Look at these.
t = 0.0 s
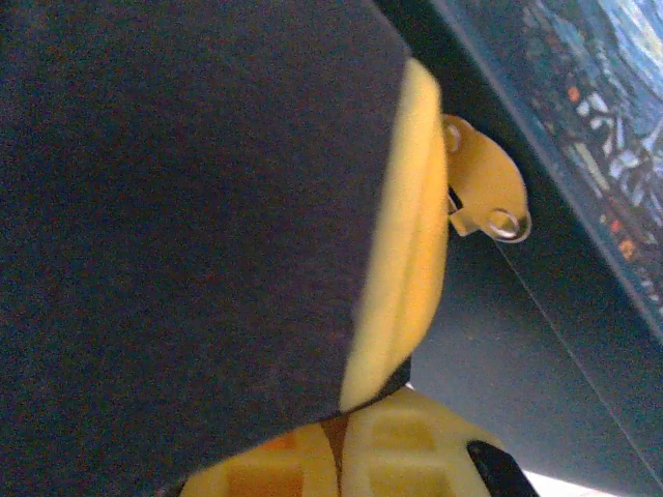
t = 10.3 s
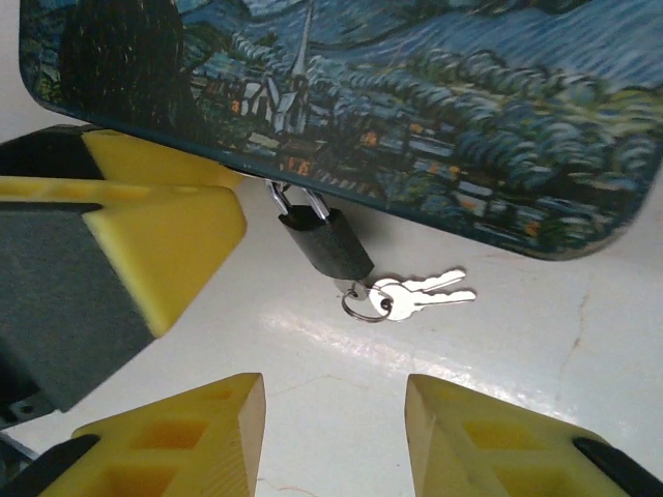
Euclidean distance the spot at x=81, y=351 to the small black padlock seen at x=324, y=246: 81 mm
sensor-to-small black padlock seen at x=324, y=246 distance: 147 mm
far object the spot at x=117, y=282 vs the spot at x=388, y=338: the spot at x=388, y=338
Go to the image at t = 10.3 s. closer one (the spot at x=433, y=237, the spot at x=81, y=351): the spot at x=81, y=351
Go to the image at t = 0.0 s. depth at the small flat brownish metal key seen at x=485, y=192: 72 mm
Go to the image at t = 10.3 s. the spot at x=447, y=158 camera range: 84 mm
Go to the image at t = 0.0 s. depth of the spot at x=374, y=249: 41 mm
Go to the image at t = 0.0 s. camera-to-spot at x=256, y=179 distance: 35 mm
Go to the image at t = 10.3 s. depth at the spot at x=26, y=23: 125 mm
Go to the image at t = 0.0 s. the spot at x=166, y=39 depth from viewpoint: 30 mm
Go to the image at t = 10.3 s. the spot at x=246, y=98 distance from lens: 100 mm
